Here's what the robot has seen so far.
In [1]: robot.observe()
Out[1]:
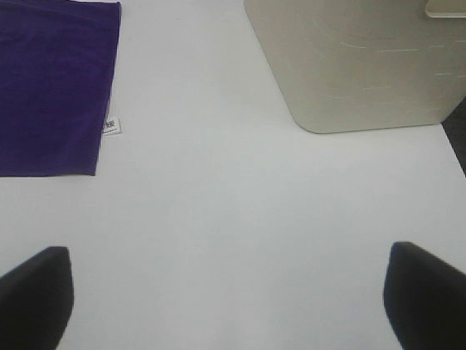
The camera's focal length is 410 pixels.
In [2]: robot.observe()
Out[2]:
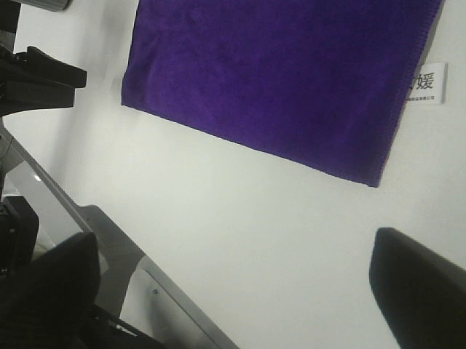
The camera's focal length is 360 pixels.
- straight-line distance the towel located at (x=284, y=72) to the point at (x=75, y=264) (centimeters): 21
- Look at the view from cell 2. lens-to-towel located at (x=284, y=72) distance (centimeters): 27
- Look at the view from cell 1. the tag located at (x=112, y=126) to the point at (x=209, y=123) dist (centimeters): 11
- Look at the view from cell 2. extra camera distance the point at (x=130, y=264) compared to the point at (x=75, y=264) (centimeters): 29
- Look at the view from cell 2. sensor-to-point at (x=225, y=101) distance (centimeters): 31
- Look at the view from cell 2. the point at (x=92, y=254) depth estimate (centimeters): 11
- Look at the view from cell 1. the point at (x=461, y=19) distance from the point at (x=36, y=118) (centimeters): 42
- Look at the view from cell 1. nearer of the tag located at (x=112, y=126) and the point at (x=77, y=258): point at (x=77, y=258)
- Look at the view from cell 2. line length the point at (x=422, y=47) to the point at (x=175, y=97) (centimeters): 21
